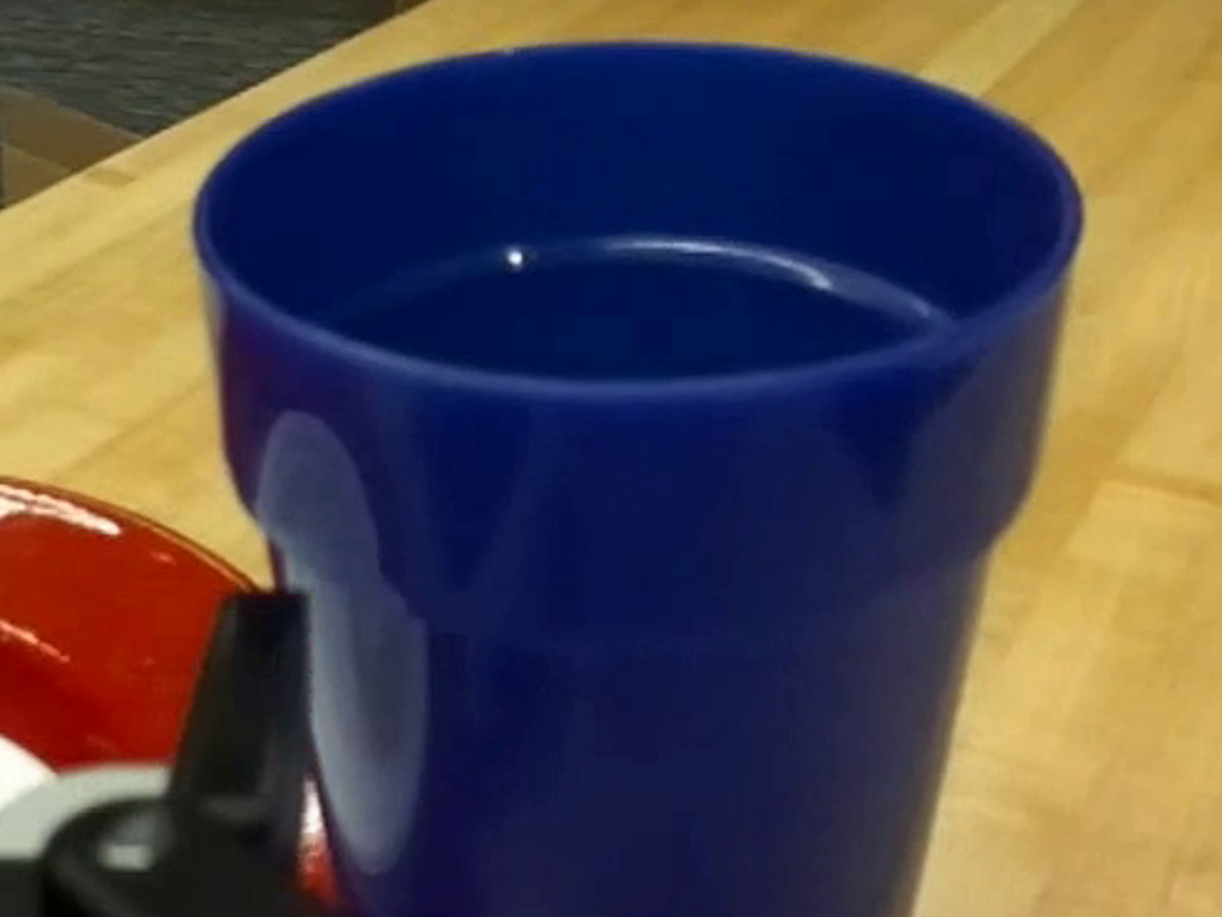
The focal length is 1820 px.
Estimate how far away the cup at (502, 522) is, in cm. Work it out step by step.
Actual size ≈ 7.4 cm
Edges: (229, 473), (974, 608)
Size in pixels = √((974 - 229)² + (608 - 473)²) = 757 px
Depth = focal length · actual size / size in pixels = 1820 · 7.4 / 757 = 17.8 cm
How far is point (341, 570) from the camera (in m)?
0.17
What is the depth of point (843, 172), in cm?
21.1
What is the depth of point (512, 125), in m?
0.22
